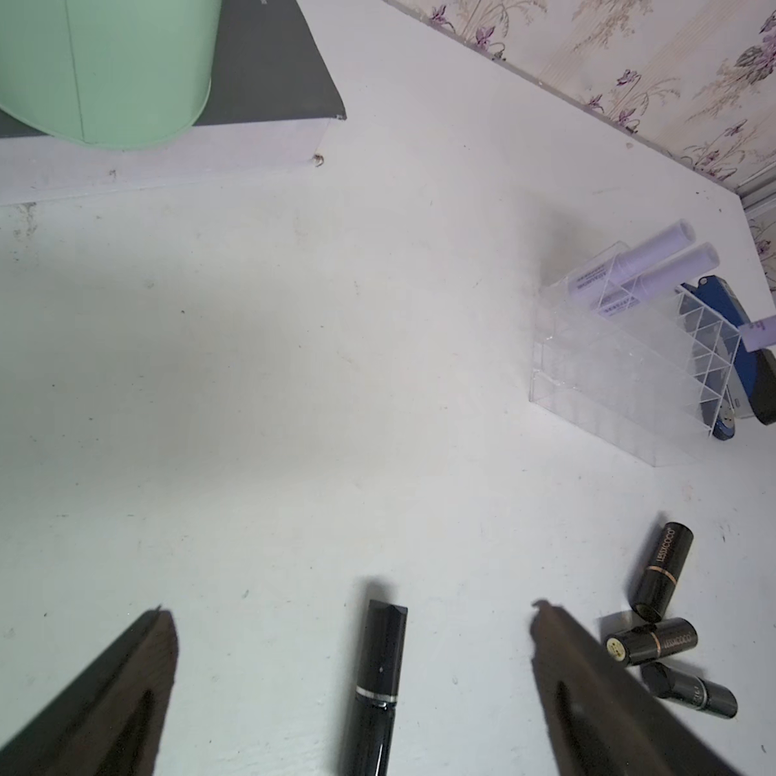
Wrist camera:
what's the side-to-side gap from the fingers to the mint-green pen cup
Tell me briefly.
Around 3.7 inches left.
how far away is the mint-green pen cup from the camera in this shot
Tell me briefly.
About 6.2 inches.
